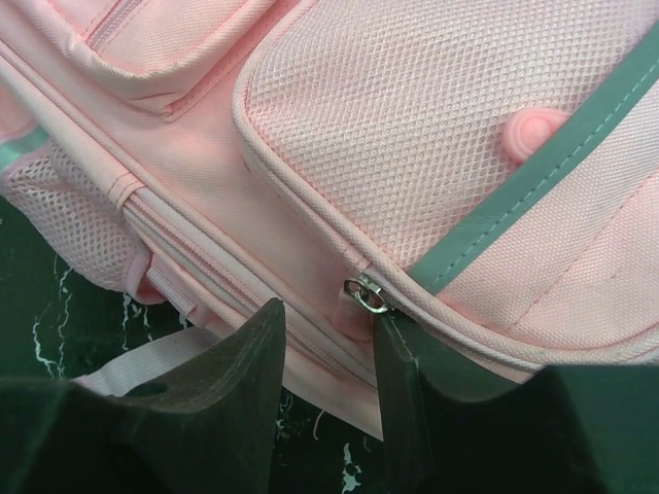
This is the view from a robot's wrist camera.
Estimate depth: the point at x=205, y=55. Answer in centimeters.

14.5

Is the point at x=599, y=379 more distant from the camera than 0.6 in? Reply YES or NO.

YES.

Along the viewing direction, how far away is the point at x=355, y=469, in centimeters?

26.2

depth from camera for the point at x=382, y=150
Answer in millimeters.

119

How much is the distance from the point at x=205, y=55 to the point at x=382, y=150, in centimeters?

7.0

